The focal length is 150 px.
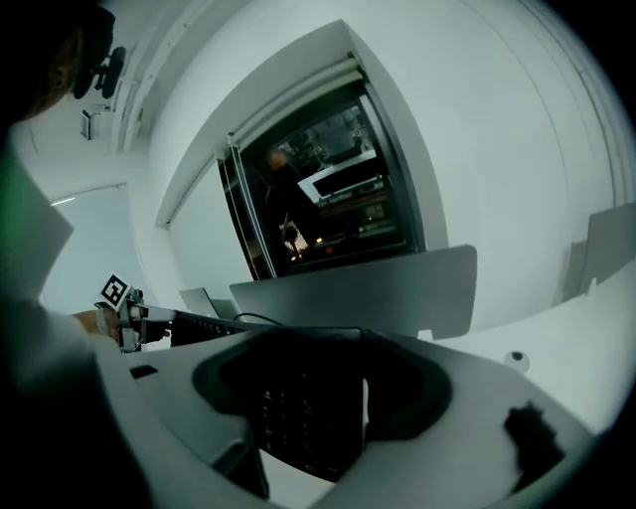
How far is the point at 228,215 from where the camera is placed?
2.514 feet

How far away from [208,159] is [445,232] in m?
1.230

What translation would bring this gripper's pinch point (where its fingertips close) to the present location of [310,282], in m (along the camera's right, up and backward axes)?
(-0.016, -0.017, -0.288)

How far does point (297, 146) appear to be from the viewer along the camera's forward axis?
66.7 cm

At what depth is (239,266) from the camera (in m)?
0.844

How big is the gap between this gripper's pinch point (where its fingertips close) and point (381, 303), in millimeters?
277

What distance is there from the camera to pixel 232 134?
0.616 m

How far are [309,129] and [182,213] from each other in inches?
48.83

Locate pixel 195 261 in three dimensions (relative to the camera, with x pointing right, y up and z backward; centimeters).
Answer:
(-109.0, -4.7, -110.2)

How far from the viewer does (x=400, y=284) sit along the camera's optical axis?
11.68 inches

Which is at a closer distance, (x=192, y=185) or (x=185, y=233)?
(x=192, y=185)

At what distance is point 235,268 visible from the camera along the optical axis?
867 millimetres

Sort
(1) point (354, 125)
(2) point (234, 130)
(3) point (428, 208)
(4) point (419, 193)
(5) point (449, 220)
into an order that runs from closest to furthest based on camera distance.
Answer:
1. (5) point (449, 220)
2. (3) point (428, 208)
3. (4) point (419, 193)
4. (1) point (354, 125)
5. (2) point (234, 130)

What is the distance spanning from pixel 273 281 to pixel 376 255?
0.464 metres

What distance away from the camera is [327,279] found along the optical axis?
0.370 meters

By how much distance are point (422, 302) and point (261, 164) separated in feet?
3.248

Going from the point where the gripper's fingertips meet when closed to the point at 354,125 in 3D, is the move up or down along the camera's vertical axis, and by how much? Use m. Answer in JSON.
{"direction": "up", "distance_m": 0.633}

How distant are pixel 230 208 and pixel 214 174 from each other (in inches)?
10.33

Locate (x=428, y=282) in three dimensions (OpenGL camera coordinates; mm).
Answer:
(227, -54, -269)

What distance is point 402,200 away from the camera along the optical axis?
53.0 centimetres

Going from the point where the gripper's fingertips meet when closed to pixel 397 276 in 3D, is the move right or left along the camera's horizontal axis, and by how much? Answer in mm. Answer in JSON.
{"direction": "right", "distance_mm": 173}

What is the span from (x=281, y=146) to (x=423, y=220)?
770mm

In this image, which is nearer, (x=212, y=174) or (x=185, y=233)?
(x=212, y=174)

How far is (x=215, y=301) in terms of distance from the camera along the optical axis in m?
1.131

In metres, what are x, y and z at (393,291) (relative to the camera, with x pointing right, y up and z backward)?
(0.163, -0.078, -0.309)

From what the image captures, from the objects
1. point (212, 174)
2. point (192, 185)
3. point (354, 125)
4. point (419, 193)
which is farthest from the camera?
point (192, 185)

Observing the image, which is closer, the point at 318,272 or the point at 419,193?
the point at 318,272
